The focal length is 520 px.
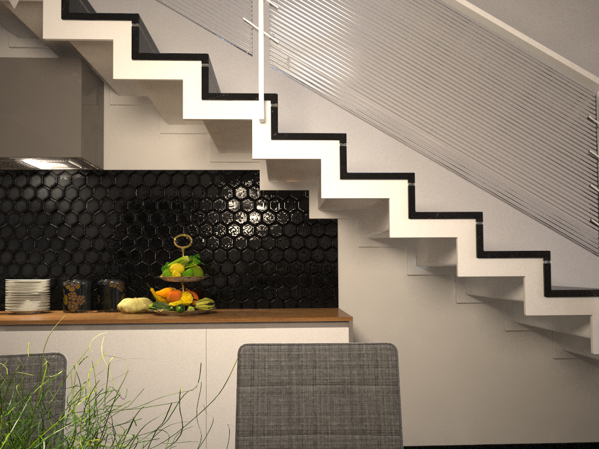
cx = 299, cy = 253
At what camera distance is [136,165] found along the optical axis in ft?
10.1

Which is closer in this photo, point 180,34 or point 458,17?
point 458,17

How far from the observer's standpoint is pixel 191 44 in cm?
312

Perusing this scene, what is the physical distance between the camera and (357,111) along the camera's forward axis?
2180mm

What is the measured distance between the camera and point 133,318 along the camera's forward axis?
247 centimetres

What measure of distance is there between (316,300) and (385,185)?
3.48 feet

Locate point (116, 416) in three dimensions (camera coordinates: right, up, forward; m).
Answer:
(-0.86, -0.77, 2.43)

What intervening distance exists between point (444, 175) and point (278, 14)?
147 centimetres

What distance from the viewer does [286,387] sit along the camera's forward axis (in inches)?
53.7

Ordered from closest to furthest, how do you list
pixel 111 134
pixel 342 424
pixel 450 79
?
1. pixel 342 424
2. pixel 450 79
3. pixel 111 134

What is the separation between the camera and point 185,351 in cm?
245

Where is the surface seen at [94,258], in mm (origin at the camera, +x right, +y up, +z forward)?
(-1201, -30, 3033)

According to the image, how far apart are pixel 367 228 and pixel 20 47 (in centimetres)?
232

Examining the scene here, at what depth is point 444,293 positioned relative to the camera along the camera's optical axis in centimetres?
313

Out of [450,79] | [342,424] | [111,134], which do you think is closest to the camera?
[342,424]

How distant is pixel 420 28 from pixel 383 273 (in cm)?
141

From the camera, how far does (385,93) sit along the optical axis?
7.17ft

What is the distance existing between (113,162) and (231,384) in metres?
1.53

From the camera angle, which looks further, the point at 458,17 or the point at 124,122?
the point at 124,122

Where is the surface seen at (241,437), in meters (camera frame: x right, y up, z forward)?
(-0.15, -0.47, 1.32)

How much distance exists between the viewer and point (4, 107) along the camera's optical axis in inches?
106

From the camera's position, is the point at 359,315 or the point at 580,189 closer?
the point at 580,189

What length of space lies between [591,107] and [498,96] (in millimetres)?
408
